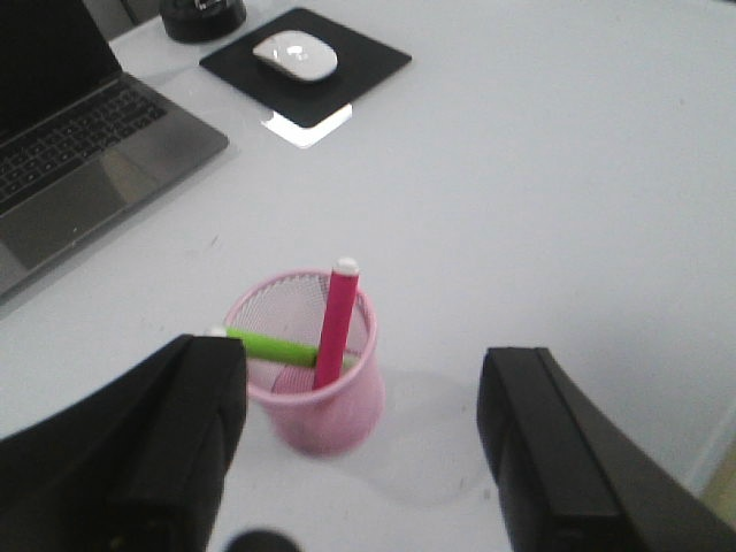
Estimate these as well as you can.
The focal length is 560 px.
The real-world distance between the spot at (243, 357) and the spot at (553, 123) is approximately 0.500 metres.
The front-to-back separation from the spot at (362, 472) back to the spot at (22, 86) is 0.261 metres.
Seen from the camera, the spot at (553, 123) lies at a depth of 0.544 metres.
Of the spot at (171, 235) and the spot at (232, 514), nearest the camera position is the spot at (232, 514).
